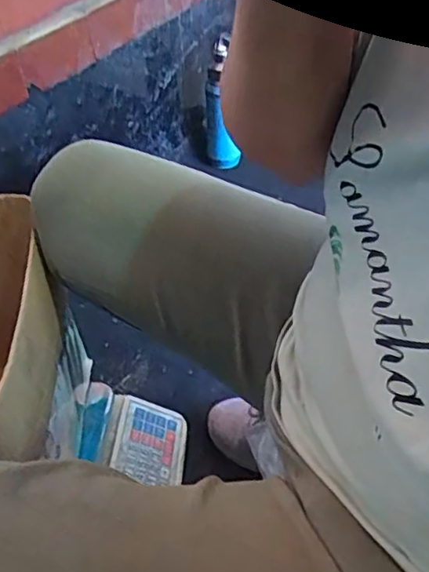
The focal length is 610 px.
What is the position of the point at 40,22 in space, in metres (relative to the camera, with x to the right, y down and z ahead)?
(-0.245, -0.371, 0.859)

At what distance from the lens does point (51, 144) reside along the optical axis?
0.988m

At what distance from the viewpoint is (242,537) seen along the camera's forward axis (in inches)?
12.06

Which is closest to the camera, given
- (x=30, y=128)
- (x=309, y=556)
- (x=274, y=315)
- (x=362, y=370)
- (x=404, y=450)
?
(x=404, y=450)

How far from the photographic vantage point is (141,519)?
0.302 metres

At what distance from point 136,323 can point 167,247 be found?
86mm

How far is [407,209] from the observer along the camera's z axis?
0.249 m

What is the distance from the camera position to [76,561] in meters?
0.271

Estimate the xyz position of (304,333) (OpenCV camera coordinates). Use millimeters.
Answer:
(54, 28, 363)

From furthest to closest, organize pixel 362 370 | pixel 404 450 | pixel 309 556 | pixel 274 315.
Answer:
pixel 274 315, pixel 309 556, pixel 362 370, pixel 404 450

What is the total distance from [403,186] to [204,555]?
19.5 centimetres

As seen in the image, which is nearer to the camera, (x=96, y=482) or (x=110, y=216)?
(x=96, y=482)

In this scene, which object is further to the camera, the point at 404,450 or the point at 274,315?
the point at 274,315

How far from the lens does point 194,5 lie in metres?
1.135

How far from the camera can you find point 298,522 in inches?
12.56

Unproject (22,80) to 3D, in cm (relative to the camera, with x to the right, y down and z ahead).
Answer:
(-26.5, -28.3, 83.9)

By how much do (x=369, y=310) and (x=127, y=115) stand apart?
93.0cm

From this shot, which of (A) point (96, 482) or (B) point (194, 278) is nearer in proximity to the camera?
(A) point (96, 482)

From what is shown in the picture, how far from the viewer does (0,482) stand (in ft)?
0.952

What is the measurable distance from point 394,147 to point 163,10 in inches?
34.56

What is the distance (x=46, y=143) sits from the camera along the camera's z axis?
0.980 m

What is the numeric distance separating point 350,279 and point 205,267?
230mm

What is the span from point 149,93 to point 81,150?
640mm
